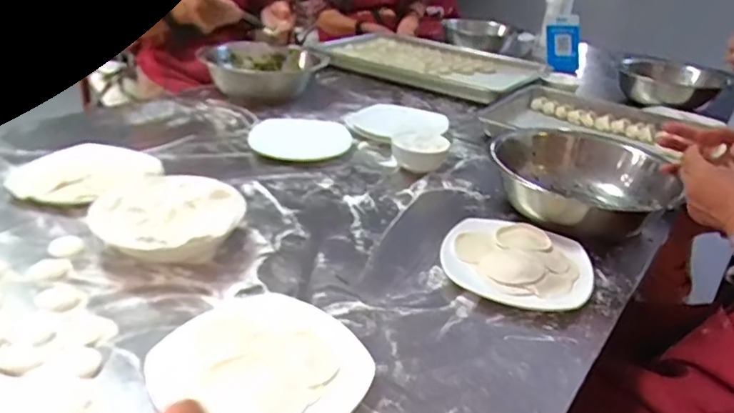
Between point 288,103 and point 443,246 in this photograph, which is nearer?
point 443,246

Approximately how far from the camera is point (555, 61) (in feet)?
5.58

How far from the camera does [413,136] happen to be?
3.127 feet

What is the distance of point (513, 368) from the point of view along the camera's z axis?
54.5 cm

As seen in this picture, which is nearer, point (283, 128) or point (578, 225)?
point (578, 225)

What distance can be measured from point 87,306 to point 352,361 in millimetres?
282

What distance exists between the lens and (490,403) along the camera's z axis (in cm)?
50.1

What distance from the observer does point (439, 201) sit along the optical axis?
0.85m

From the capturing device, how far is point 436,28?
185.6 cm

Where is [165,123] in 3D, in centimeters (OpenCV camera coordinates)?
(-37.2, -15.2, 100.2)

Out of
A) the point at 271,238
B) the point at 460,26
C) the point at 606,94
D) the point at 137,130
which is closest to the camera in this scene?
the point at 271,238

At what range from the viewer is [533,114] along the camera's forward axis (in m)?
1.25

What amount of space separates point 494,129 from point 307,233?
0.52 metres

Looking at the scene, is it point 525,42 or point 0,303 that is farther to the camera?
point 525,42

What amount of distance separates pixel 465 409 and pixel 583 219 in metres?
0.35

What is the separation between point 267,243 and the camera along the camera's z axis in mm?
703

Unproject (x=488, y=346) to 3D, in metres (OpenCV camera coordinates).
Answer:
(0.127, 0.146, 0.567)

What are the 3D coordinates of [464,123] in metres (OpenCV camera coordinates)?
(0.209, -0.178, 1.164)

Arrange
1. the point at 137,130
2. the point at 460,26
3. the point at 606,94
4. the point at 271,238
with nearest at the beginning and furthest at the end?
the point at 271,238, the point at 137,130, the point at 606,94, the point at 460,26

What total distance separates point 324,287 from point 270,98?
24.95 inches

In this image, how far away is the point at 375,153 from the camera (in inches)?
39.36

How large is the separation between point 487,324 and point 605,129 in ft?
2.49

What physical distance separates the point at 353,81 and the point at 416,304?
2.838ft
